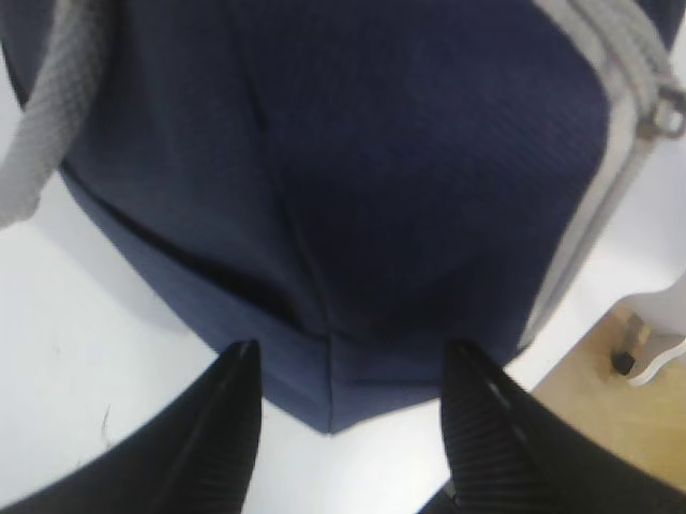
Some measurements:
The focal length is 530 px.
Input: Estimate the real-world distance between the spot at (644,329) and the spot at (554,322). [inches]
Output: 45.9in
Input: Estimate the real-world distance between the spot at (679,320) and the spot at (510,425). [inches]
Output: 56.0in
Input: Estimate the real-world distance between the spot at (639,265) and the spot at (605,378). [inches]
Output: 43.9in
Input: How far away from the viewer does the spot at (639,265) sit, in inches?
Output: 16.8in
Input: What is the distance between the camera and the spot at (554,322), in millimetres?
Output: 391mm
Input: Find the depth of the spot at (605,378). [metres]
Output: 1.391m
